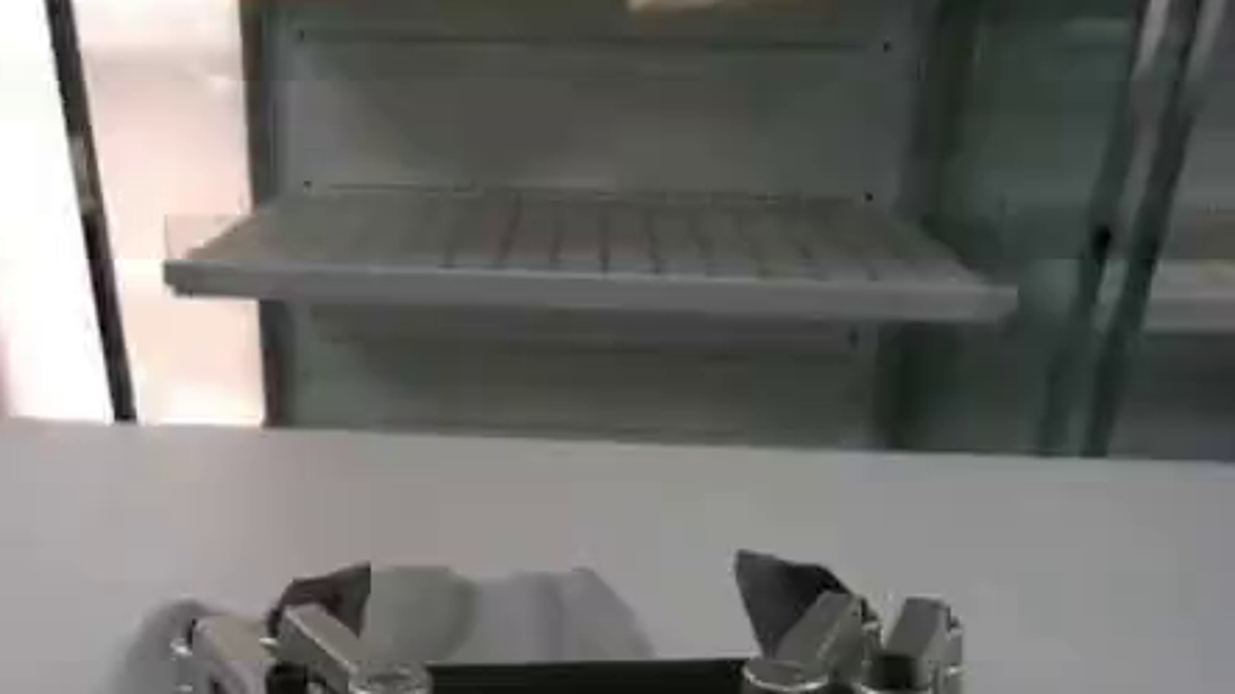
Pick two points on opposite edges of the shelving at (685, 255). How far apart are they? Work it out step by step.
True span ≈ 85.7 cm
Opposite edges: (216, 239), (963, 265)
Apparent span = √((963 − 216)² + (265 − 239)²) = 747 px
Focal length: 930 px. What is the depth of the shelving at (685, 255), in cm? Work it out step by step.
Depth = focal length × true span ÷ apparent span = 930 × 85.7 ÷ 747 = 106.7 cm
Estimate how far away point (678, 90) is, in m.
1.25
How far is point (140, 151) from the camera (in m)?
1.55
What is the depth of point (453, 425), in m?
1.42
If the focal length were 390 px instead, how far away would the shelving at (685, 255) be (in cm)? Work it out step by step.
Depth = focal length × true span ÷ apparent span = 390 × 85.7 ÷ 747 = 44.7 cm
